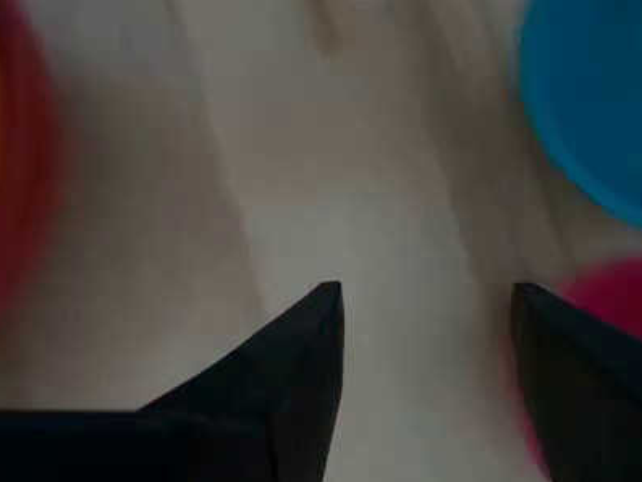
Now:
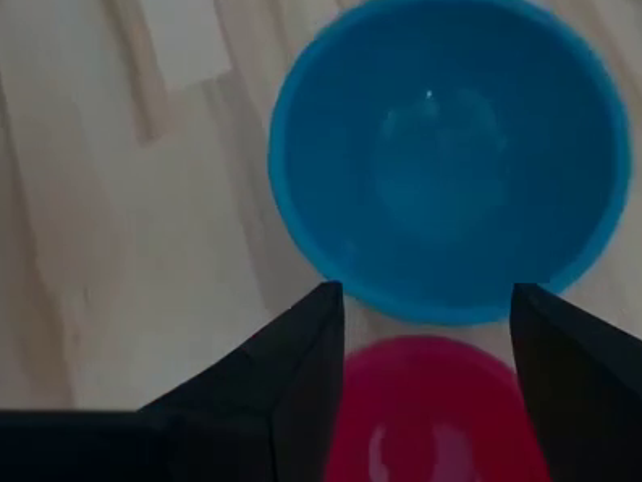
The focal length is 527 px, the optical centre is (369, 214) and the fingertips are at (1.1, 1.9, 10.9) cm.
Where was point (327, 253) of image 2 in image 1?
[575, 156]
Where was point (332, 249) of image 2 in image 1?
[579, 154]
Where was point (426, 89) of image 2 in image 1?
out of view
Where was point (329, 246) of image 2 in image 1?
[577, 152]
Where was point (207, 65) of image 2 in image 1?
out of view
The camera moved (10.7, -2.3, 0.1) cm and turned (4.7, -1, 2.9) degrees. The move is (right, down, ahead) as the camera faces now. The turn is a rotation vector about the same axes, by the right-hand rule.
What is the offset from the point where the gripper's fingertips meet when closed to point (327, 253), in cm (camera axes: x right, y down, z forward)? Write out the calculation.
Match in image 1: (575, 156)
Lens distortion: small
With the camera's turn undone = (575, 156) rotated by (-4.7, 1, -2.9) degrees = (582, 189)
Parallax in x = 582 − 327 = 255 px
Pixels from centre = 582 − 369 = 213 px
Depth = (focal length × move right − pixels from centre × move ahead) / parallax = (527 × 10.7 − 213 × 0.1) / 255 = (5638.9 − 21.3) / 255 = 5617.6 / 255 = 22.0 cm
Right of the camera = (x − centre x) × depth / focal length = (327 − 369) × 22.0 / 527 = -1.8 cm
Down from the camera = (y − centre y) × depth / focal length = (253 − 214) × 22.0 / 527 = 1.6 cm
From the fingertips = (right, down, depth) − fingertips = (-1.8, 1.6, 22.0) − (1.1, 1.9, 10.9) = (-2.9, -0.3, 11.1) cm
Between the fingers? no
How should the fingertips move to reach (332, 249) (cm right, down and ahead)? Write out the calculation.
Match in image 1: (579, 154)
Lens distortion: small
With the camera's turn undone = (579, 154) rotated by (-4.7, 1, -2.9) degrees = (586, 186)
Parallax in x = 586 − 332 = 254 px
Pixels from centre = 586 − 369 = 217 px
Depth = (focal length × move right − pixels from centre × move ahead) / parallax = (527 × 10.7 − 217 × 0.1) / 254 = (5638.9 − 21.7) / 254 = 5617.2 / 254 = 22.1 cm
Right of the camera = (x − centre x) × depth / focal length = (332 − 369) × 22.1 / 527 = -1.6 cm
Down from the camera = (y − centre y) × depth / focal length = (249 − 214) × 22.1 / 527 = 1.5 cm
From the fingertips = (right, down, depth) − fingertips = (-1.6, 1.5, 22.1) − (1.1, 1.9, 10.9) = (-2.7, -0.4, 11.2) cm
Between the fingers? no
